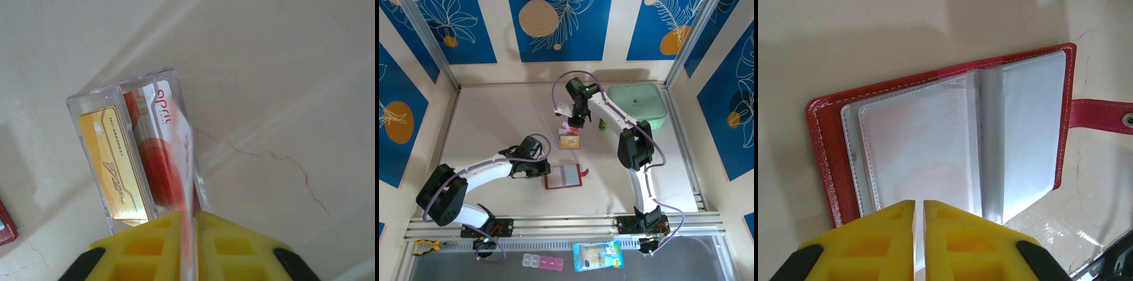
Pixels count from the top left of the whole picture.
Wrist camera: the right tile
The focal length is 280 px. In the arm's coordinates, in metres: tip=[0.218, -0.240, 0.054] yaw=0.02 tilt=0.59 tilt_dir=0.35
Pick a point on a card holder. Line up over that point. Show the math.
Card holder: at (828, 146)
Spot straight below the gripper: (881, 177)
Gap right in the image: about -0.020 m
Gap up in the image: about 0.017 m
Image right, in the arm's axes = (cos(yaw), sin(yaw)) = (cos(0.02), sin(0.02)) = (1.000, 0.020)
Image up, in the arm's axes = (-sin(yaw), cos(yaw)) = (-0.020, 1.000)
Move = gap right * image right + gap up * image up = -0.020 * (1.000, 0.020) + 0.017 * (-0.020, 1.000) = (-0.020, 0.017) m
Goal = tip + move = (0.218, -0.240) + (-0.020, 0.017) = (0.198, -0.223) m
Distance to move = sqrt((-0.020)^2 + 0.017^2) = 0.026 m
Lined up to begin with (within 0.02 m)? 0.026 >= 0.02, so no
